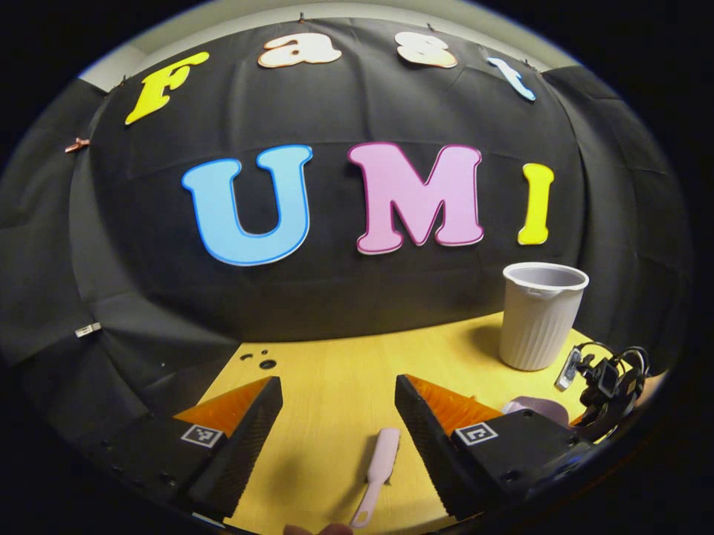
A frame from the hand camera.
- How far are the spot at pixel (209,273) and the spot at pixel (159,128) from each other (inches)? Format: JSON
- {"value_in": 18.9}
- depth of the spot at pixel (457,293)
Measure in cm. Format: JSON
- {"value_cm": 61.7}
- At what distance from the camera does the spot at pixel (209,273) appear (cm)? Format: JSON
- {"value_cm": 50.7}
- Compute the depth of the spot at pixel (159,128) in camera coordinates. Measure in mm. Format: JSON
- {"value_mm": 340}
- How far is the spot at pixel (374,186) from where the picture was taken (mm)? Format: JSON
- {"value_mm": 479}
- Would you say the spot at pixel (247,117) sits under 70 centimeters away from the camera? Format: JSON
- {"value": true}
